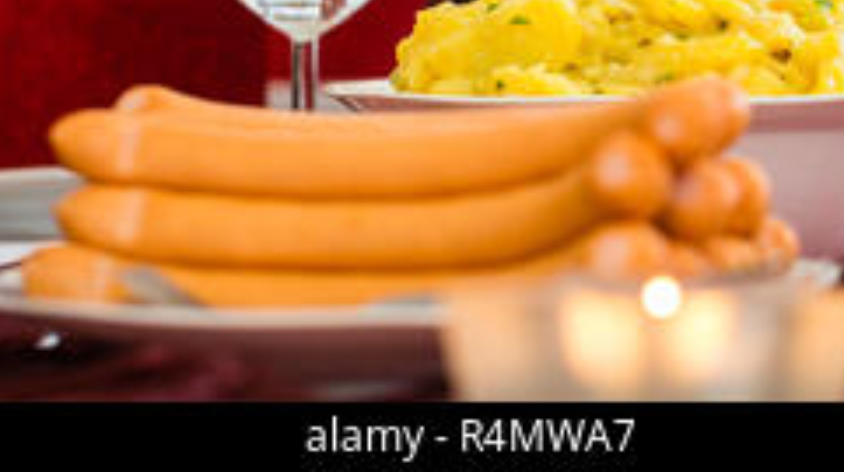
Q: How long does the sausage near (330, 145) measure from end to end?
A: Approximately 17.2cm
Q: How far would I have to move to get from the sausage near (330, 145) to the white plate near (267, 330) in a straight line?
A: Approximately 6.3cm
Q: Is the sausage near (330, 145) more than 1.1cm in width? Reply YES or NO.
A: YES
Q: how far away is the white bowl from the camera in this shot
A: Approximately 107.5cm
